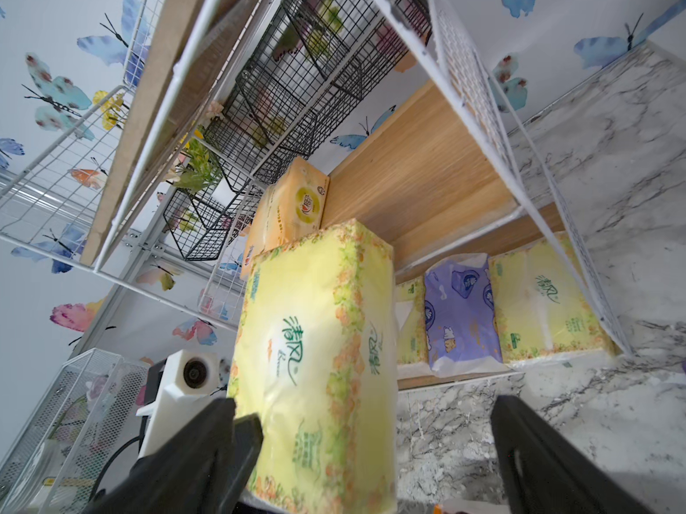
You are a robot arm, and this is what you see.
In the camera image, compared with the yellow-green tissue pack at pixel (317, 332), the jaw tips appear lower.
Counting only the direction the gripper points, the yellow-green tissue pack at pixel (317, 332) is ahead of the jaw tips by 2.0 inches.
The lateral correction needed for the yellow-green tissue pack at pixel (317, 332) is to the left.
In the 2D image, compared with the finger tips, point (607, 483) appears lower.
